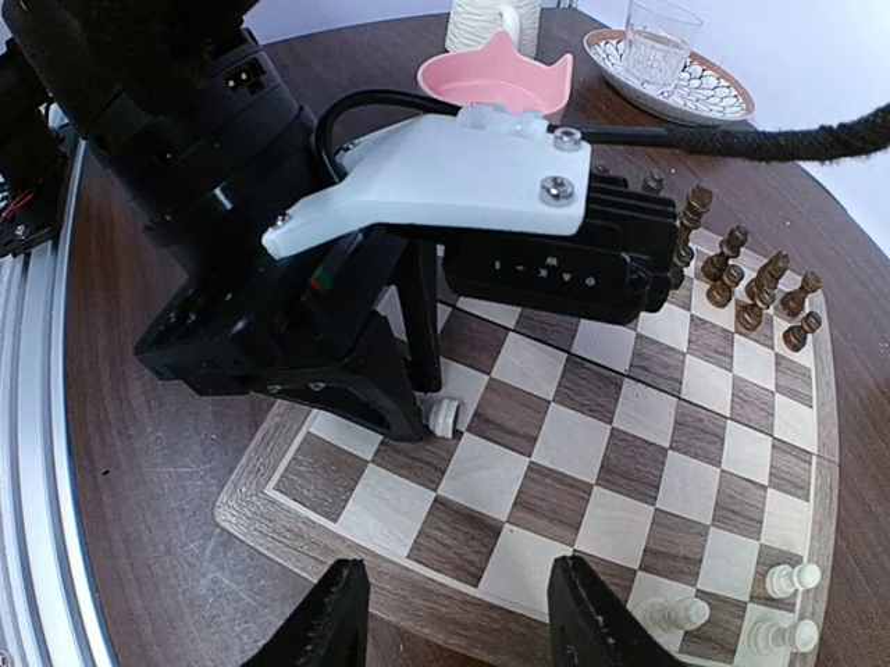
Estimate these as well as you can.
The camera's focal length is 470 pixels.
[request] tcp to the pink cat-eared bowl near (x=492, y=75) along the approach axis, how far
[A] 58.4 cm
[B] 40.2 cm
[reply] B
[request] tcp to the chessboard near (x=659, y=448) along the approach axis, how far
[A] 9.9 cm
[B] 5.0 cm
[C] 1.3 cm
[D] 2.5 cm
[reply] A
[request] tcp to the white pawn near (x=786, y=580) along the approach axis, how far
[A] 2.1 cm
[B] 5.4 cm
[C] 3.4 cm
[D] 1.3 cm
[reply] C
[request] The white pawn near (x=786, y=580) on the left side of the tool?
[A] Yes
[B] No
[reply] B
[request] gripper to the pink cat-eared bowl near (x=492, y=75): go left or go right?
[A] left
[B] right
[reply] B
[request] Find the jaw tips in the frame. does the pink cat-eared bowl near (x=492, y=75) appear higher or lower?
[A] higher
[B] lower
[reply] A
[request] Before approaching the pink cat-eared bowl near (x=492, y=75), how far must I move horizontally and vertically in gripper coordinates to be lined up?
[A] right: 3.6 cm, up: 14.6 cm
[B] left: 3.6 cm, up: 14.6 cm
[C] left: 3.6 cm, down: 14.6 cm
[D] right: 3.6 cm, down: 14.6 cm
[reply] A
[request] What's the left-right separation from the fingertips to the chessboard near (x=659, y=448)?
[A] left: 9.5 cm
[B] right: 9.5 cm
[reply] B
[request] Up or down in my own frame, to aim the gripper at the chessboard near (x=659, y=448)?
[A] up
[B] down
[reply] B
